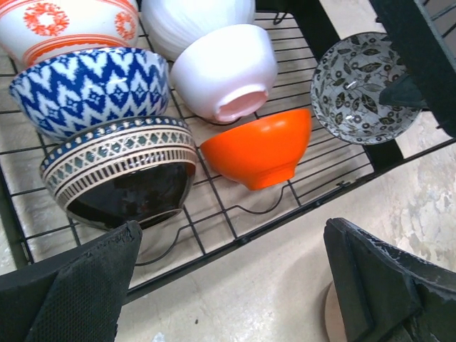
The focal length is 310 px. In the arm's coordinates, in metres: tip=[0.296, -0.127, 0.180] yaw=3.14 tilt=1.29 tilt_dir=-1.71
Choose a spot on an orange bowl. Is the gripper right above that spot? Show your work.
Orange bowl: pixel (254, 153)
Going straight down, the gripper lands at: (168, 268)
Offset right in the image: about 0.044 m
Offset up in the image: about 0.085 m
Image right, in the arm's axes = (cos(yaw), sin(yaw)) = (cos(3.14), sin(3.14)) = (-1.000, 0.002)
Image up, in the arm's axes = (-sin(yaw), cos(yaw)) = (-0.002, -1.000)
Move = offset right * image right + offset up * image up = 0.044 * (-1.000, 0.002) + 0.085 * (-0.002, -1.000) = (-0.044, -0.085) m
New position = tip + move = (0.296, -0.127) + (-0.044, -0.085) = (0.252, -0.212) m
Distance to move = sqrt((-0.044)^2 + (-0.085)^2) = 0.096 m
Lined up (within 0.02 m)? 0.096 >= 0.02, so no
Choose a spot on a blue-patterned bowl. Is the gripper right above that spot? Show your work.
Blue-patterned bowl: pixel (90, 87)
Going straight down, the gripper lands at: (168, 268)
Offset right in the image: about -0.083 m
Offset up in the image: about 0.093 m
Image right, in the arm's axes = (cos(yaw), sin(yaw)) = (cos(3.14), sin(3.14)) = (-1.000, 0.002)
Image up, in the arm's axes = (-sin(yaw), cos(yaw)) = (-0.002, -1.000)
Move = offset right * image right + offset up * image up = -0.083 * (-1.000, 0.002) + 0.093 * (-0.002, -1.000) = (0.083, -0.093) m
New position = tip + move = (0.296, -0.127) + (0.083, -0.093) = (0.379, -0.220) m
Distance to move = sqrt(0.083^2 + (-0.093)^2) = 0.125 m
Lined up (within 0.02 m)? 0.125 >= 0.02, so no
